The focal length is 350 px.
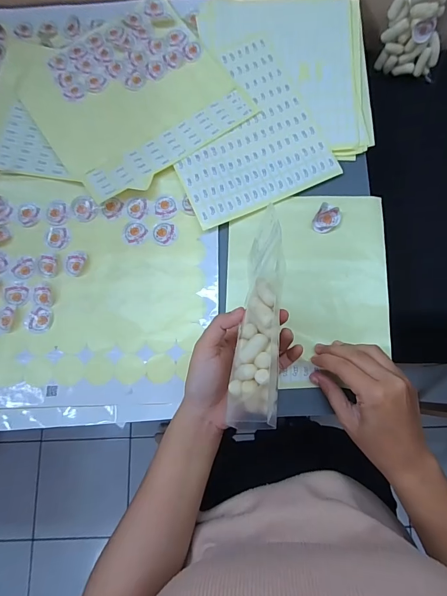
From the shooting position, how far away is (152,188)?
40.3cm

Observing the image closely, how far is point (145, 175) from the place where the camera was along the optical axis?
403 millimetres

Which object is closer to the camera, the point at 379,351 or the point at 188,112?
the point at 379,351

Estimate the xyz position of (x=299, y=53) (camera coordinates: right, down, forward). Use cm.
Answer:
(9.3, -28.5, 42.9)

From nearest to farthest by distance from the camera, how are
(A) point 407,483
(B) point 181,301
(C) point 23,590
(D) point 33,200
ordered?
1. (A) point 407,483
2. (B) point 181,301
3. (D) point 33,200
4. (C) point 23,590

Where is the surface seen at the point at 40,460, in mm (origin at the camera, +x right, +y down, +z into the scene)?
(-622, 566, 1243)

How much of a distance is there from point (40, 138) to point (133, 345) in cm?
26.2

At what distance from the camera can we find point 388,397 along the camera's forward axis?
263mm

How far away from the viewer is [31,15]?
493 millimetres

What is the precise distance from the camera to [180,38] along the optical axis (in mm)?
452

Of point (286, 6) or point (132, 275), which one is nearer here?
point (132, 275)

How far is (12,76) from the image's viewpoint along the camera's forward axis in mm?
466

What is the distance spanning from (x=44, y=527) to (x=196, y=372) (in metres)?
1.289

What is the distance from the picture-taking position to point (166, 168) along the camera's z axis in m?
0.403

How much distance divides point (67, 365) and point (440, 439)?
136.1cm

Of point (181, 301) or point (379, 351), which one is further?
point (181, 301)

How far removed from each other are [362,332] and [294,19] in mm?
385

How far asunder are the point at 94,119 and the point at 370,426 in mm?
433

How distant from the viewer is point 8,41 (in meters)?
0.489

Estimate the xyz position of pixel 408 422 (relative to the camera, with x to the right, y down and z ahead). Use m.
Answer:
(0.152, 0.102, 0.266)

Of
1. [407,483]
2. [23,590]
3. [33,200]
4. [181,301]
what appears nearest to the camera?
[407,483]

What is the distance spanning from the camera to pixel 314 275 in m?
0.359

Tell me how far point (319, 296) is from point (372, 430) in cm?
14.1
